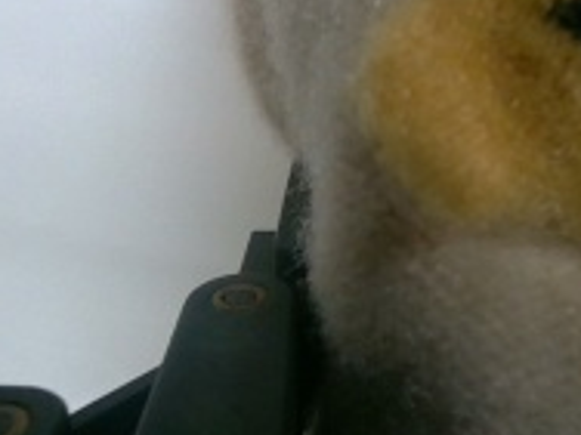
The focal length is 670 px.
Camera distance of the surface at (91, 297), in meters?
0.150 meters
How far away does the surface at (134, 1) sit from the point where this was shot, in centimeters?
15.3 centimeters
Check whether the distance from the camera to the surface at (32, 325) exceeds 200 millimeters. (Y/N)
N
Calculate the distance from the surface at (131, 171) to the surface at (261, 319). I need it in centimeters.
8.5 centimeters
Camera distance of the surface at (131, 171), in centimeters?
15.2 centimeters
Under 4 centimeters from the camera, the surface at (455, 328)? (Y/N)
N
